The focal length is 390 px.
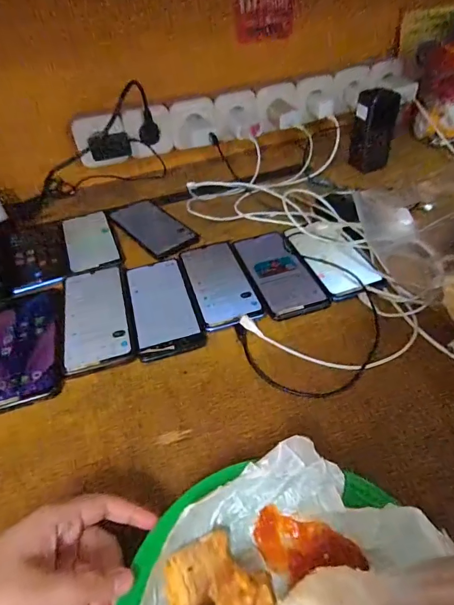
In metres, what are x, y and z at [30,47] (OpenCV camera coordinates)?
(-0.325, -0.423, 0.640)

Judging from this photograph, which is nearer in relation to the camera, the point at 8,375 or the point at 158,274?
the point at 8,375

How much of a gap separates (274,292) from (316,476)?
0.768ft

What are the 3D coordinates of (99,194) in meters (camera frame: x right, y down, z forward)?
(-0.236, -0.200, 0.713)

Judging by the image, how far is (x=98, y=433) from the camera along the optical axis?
0.354m

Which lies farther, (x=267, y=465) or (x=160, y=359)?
(x=160, y=359)

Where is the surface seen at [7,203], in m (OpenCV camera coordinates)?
(-0.375, -0.168, 0.657)

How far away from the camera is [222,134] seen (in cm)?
70.4

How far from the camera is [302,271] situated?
1.617ft

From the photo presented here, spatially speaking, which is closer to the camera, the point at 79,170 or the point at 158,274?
the point at 158,274

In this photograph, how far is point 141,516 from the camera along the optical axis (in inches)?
10.90

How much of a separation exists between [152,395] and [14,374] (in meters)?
0.150

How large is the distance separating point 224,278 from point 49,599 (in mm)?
350

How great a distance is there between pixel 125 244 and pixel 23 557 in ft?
1.383

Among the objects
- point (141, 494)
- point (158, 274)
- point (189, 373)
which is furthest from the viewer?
point (158, 274)

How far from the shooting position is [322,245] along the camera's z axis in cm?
51.1

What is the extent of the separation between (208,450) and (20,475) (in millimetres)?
160

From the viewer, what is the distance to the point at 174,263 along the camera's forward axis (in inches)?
20.64

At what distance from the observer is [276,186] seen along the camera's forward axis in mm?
678

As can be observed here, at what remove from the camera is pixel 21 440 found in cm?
35.2

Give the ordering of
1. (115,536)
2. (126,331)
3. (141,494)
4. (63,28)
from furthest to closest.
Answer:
(63,28) > (126,331) > (141,494) > (115,536)

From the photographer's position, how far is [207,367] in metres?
0.400

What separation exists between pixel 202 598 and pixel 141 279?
0.351m
